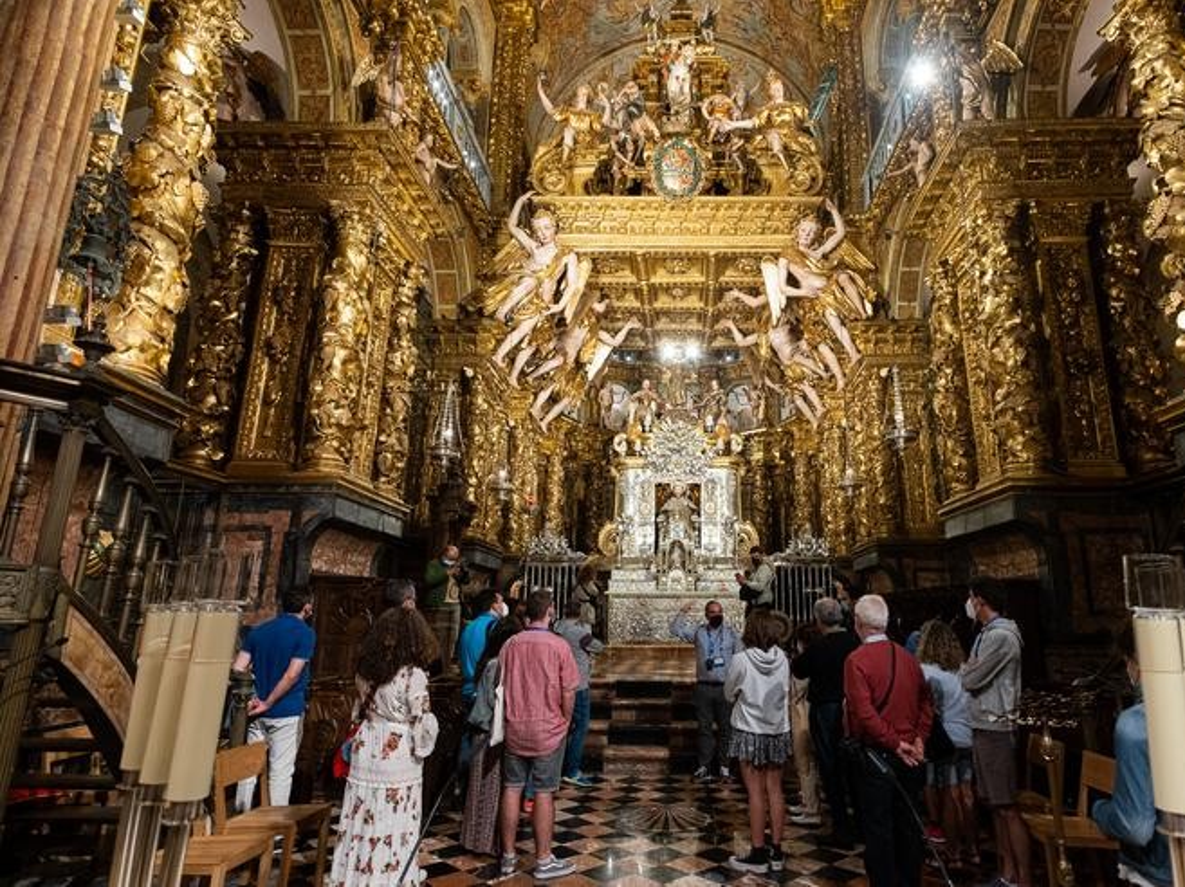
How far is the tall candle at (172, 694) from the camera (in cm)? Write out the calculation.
Edges: (186, 604), (153, 785)
True size ≈ 40.6 cm
Size in pixels = √((186 - 153)² + (785 - 604)²) = 184 px
Focal length ≈ 670 px
Depth = focal length × true size / size in pixels = 670 × 40.6 / 184 = 147.8 cm
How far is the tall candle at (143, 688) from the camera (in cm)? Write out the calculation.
Edges: (161, 604), (130, 773)
True size ≈ 39.8 cm
Size in pixels = √((161 - 130)² + (773 - 604)²) = 172 px
Depth = focal length × true size / size in pixels = 670 × 39.8 / 172 = 155.0 cm
